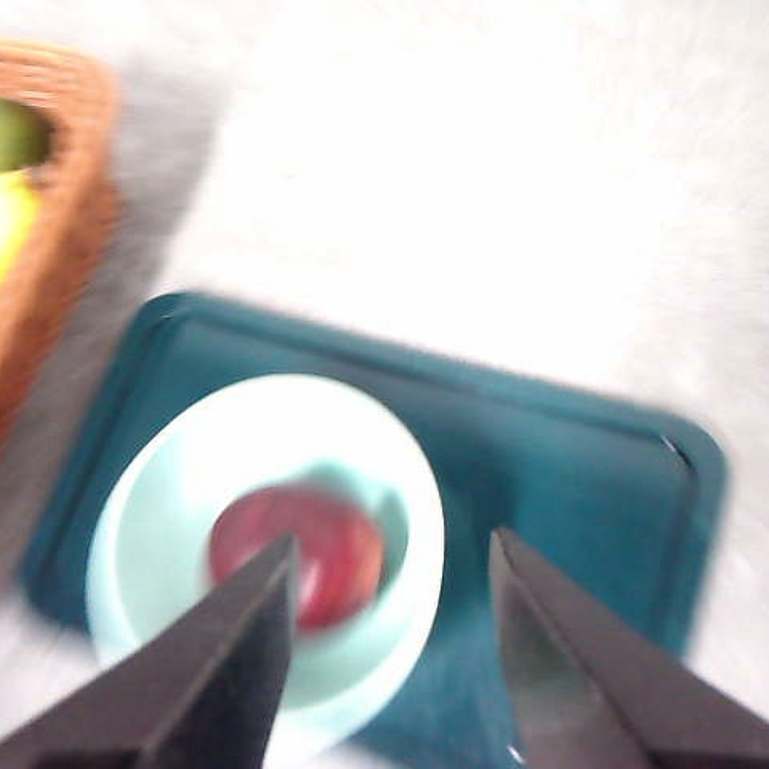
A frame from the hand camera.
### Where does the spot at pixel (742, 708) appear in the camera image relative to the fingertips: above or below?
In the camera image, the spot at pixel (742, 708) is below the fingertips.

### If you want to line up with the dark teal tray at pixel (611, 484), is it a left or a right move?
That's right.

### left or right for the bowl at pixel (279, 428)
Left, as far as I can tell.

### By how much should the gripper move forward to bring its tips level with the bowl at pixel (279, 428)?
15.1 cm from the fingertips.

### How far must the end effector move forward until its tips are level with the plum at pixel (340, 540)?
About 10.4 cm, forward only.

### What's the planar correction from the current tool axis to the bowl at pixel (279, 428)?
It's 4.4 cm left and 4.6 cm down.

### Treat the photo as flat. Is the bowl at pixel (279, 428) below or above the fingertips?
The bowl at pixel (279, 428) appears above the fingertips in the photo.

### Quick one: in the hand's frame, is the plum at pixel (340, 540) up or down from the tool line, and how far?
Shift 6.6 cm down.

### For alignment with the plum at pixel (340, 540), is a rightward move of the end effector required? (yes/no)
no

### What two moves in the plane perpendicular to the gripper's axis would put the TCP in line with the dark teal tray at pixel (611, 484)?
Shift 8.5 cm right and 6.7 cm down.

